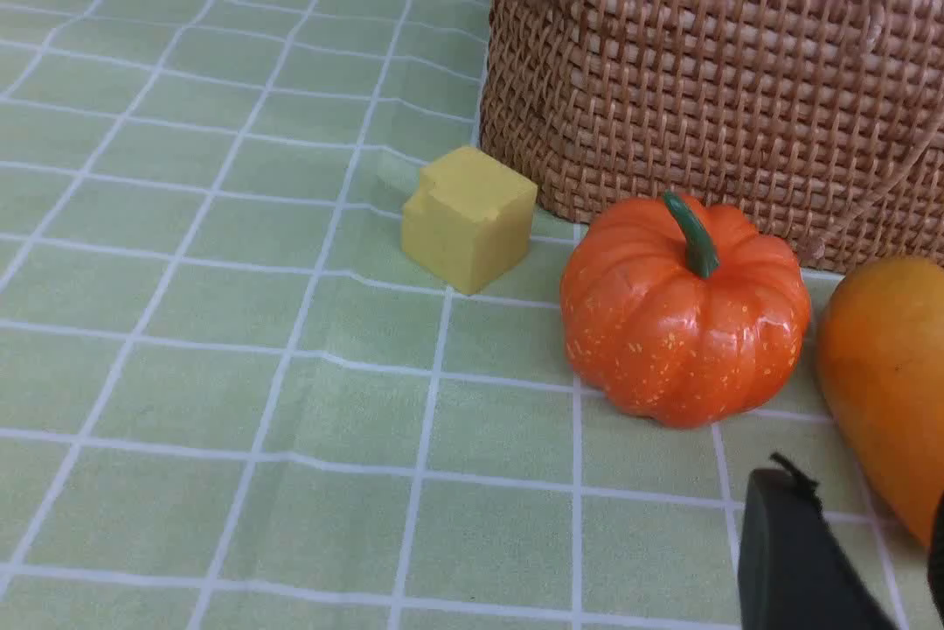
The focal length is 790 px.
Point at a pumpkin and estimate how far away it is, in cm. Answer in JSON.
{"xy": [682, 316], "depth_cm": 23.1}
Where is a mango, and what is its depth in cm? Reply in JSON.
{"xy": [943, 385], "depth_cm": 23.1}
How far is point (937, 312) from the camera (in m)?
0.252
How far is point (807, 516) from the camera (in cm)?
9.6
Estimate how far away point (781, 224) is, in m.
0.324
